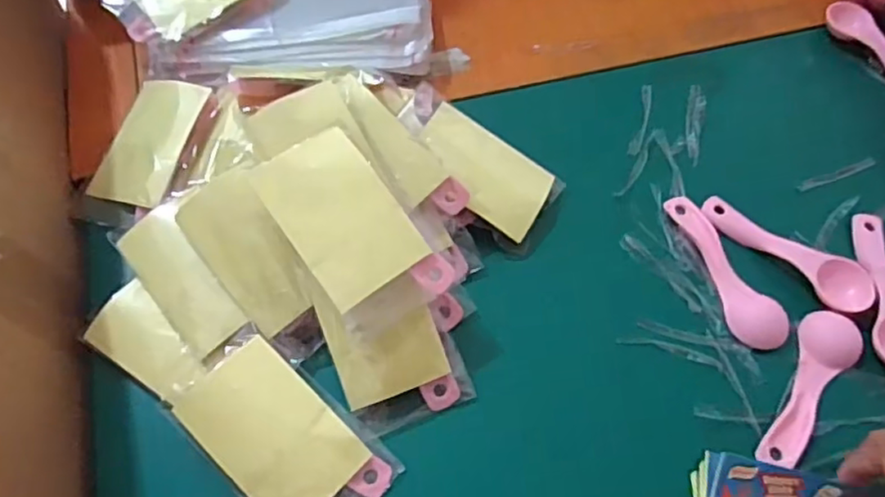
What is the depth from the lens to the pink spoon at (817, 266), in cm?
41.0
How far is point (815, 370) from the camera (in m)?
0.361
